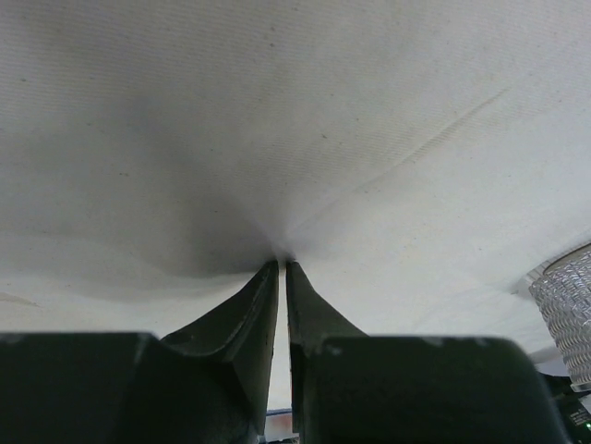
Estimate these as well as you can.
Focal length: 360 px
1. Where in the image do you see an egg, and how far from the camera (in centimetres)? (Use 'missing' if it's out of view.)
missing
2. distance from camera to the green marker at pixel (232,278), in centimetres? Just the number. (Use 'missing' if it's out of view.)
missing
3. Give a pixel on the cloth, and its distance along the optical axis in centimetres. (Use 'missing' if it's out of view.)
(277,111), 8 cm
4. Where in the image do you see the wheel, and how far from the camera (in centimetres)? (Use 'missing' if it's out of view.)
missing
